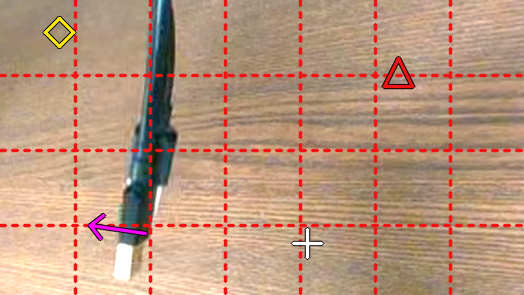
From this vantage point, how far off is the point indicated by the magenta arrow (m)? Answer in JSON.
{"value_m": 0.353}
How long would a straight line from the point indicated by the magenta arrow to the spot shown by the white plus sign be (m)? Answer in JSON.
{"value_m": 0.151}
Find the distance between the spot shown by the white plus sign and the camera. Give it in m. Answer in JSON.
{"value_m": 0.269}
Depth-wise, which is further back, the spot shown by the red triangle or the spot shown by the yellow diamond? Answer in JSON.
{"value": "spot shown by the yellow diamond"}
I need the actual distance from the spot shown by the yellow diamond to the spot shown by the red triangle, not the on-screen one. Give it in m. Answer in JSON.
{"value_m": 0.281}
